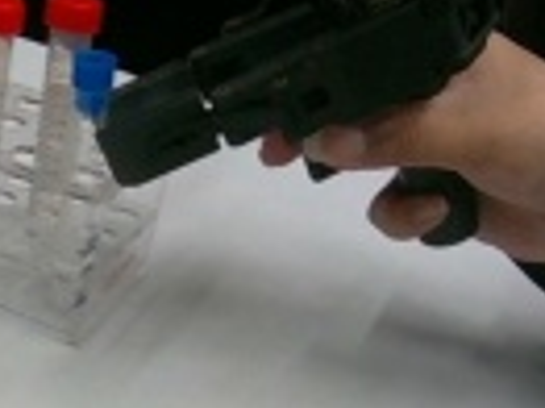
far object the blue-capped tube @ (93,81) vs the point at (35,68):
the point at (35,68)
